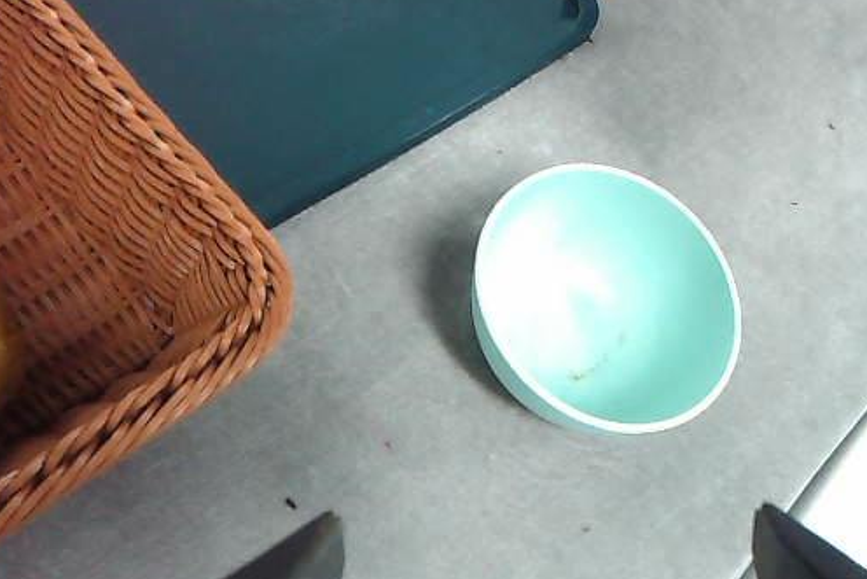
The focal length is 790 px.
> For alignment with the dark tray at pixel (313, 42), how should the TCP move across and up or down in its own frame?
11.4 cm left, then 7.1 cm up
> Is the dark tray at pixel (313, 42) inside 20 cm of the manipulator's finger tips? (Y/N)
N
